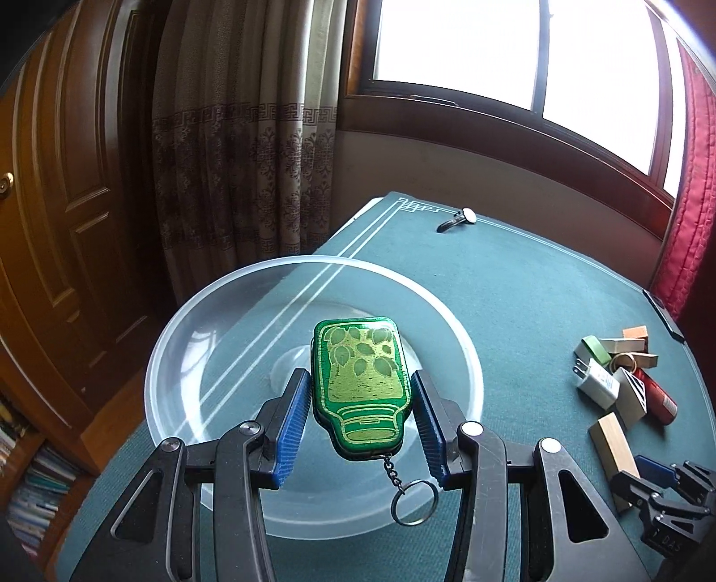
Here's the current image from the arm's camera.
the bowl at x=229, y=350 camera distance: 201 millimeters
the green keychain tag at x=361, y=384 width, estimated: 38 millimeters
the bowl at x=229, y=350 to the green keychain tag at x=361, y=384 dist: 142 millimeters
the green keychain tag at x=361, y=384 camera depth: 105 millimeters
